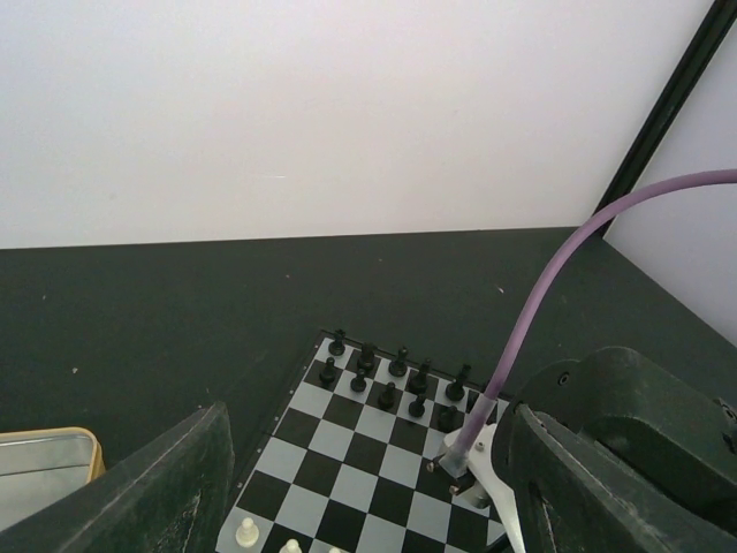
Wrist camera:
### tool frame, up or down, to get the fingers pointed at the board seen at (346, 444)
down

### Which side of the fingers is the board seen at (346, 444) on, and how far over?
left 2.5 centimeters

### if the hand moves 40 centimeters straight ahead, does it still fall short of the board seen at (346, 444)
no

